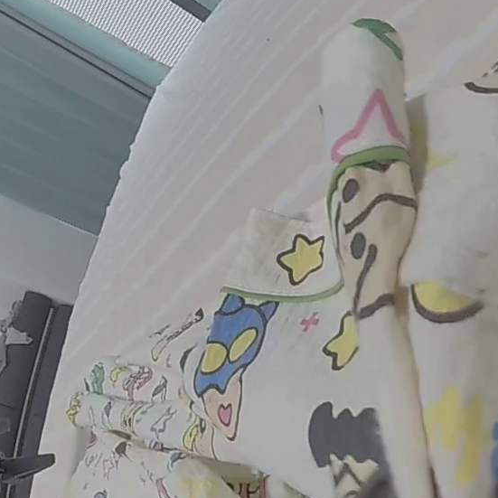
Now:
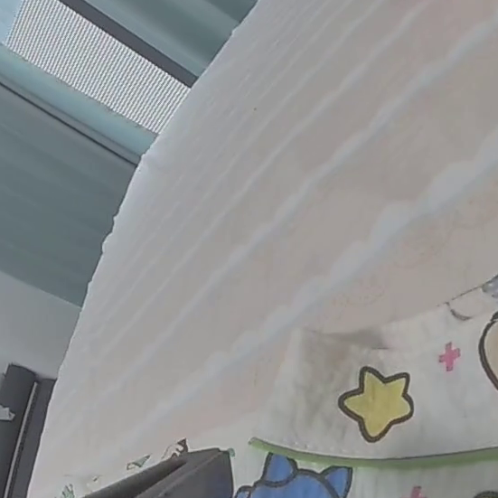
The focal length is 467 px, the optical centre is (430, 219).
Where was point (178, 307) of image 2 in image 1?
[199, 206]
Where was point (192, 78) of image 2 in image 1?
[203, 10]
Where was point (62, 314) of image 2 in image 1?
[76, 240]
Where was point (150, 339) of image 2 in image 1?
[174, 236]
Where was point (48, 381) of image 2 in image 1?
[64, 306]
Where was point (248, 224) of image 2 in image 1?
[260, 133]
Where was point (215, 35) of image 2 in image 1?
out of view
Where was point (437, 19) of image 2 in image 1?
out of view
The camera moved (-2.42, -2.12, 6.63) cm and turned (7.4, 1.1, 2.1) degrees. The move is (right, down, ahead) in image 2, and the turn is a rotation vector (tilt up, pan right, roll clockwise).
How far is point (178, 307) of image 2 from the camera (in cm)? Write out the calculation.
In image 1: (199, 206)
Lens distortion: too large to triangulate
Estimated depth ≈ 33.7 cm
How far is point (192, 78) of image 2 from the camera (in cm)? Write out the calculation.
In image 1: (203, 10)
Lens distortion: too large to triangulate
Estimated depth ≈ 157.9 cm
